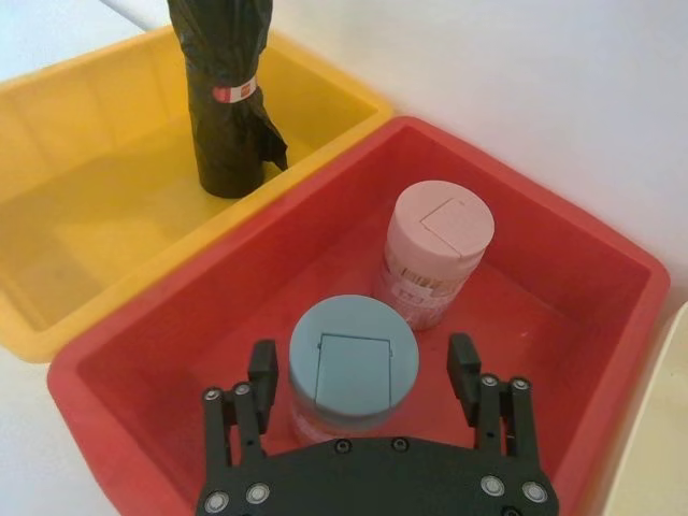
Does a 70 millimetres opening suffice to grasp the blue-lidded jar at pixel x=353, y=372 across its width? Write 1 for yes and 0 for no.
1
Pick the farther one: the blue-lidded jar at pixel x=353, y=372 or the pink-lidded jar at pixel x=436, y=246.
The pink-lidded jar
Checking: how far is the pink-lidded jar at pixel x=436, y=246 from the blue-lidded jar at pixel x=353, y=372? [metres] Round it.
0.07 metres
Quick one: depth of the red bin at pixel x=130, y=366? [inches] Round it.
7 inches
